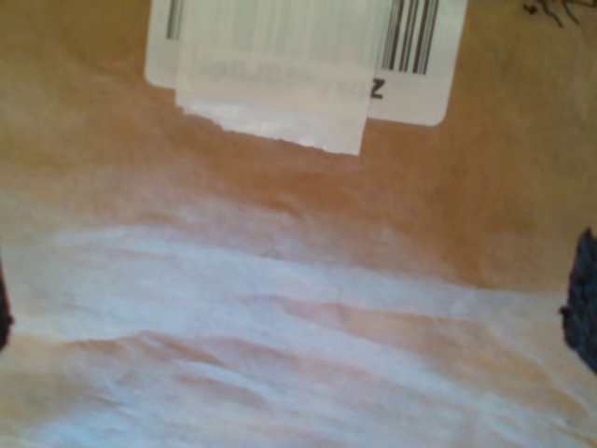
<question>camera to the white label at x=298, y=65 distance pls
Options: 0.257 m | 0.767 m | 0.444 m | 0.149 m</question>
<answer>0.149 m</answer>
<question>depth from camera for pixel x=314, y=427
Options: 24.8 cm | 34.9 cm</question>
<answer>24.8 cm</answer>
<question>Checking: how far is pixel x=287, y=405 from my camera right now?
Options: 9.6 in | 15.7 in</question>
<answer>9.6 in</answer>
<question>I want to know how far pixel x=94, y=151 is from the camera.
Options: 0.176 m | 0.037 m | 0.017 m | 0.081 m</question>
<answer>0.176 m</answer>
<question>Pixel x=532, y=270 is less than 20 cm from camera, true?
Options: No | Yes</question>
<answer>Yes</answer>
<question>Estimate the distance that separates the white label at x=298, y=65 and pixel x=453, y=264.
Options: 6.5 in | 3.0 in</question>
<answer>3.0 in</answer>
